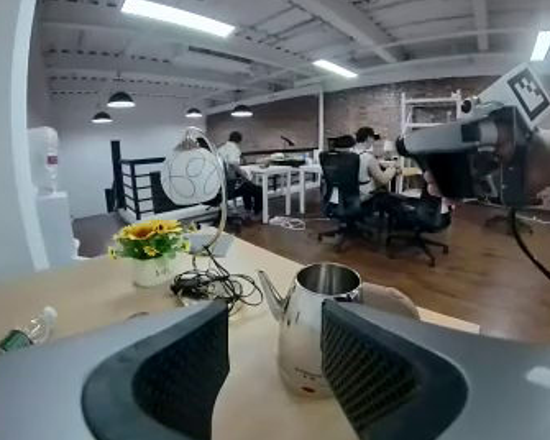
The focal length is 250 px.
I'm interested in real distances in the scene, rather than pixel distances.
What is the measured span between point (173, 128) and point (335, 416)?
5835mm

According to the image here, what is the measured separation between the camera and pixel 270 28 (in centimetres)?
317.7

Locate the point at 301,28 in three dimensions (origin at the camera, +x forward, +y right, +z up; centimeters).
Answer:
(315.7, 42.4, 294.3)

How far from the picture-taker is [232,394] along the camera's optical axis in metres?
0.341

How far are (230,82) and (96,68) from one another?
2835mm

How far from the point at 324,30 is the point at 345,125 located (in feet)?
6.726

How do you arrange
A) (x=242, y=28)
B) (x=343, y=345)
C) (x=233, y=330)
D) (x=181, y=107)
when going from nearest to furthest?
(x=343, y=345) < (x=233, y=330) < (x=242, y=28) < (x=181, y=107)

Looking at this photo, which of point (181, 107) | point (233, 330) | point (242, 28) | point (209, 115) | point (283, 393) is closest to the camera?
point (283, 393)

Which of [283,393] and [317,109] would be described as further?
[317,109]

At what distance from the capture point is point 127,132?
179.63 inches

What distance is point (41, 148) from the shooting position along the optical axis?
1.212m

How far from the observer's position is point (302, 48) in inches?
154.52

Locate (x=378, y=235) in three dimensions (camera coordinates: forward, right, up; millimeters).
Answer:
(2923, 1261, -206)

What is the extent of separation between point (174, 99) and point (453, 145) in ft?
19.577

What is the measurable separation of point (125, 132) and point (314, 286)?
18.395ft

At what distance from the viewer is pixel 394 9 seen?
7.969 ft

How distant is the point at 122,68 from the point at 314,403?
5.358 meters

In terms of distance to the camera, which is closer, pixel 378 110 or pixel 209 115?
pixel 378 110

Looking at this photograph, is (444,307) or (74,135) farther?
(74,135)

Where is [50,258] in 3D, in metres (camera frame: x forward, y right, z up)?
(1.316, -1.490, -0.299)

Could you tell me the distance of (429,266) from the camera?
216.4 centimetres

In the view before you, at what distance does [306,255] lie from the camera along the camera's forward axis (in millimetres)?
2542

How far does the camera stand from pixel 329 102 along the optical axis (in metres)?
4.924
